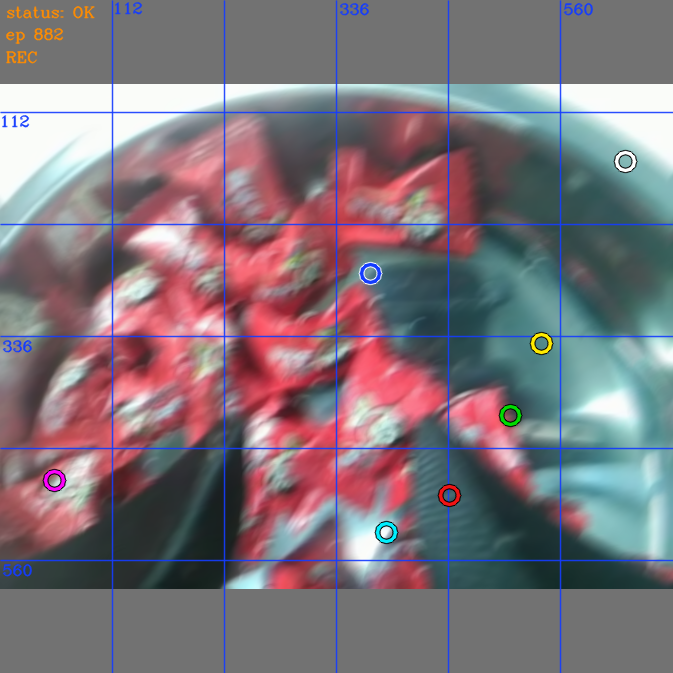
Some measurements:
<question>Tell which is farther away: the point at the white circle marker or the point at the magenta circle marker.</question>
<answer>The point at the magenta circle marker</answer>
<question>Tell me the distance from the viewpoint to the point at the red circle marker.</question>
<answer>90 millimetres</answer>
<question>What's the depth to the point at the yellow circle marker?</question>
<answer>143 millimetres</answer>
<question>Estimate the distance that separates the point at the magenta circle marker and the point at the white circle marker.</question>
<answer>170 millimetres</answer>
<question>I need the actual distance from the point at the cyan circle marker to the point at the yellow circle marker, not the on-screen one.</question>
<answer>69 millimetres</answer>
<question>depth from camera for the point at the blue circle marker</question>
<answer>152 millimetres</answer>
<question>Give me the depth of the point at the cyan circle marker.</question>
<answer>150 millimetres</answer>
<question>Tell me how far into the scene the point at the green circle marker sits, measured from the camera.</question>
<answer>145 millimetres</answer>
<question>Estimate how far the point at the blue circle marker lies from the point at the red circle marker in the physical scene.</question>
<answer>76 millimetres</answer>
